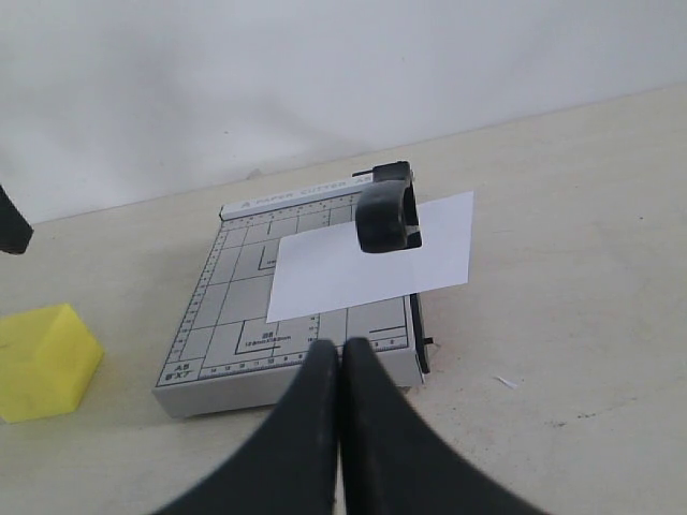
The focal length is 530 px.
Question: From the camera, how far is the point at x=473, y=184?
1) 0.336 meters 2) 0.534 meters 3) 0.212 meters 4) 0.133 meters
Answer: 2

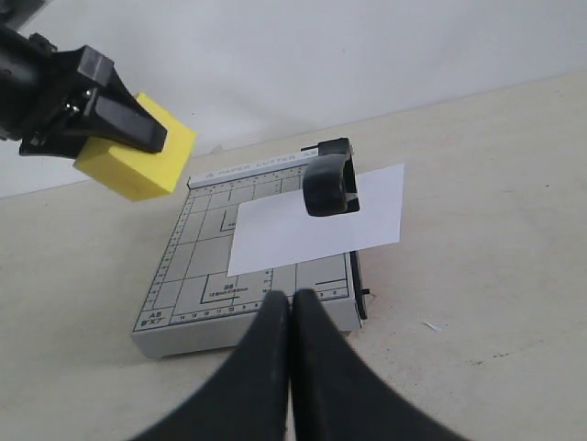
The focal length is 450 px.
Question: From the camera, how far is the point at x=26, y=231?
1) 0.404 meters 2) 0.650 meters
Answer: 2

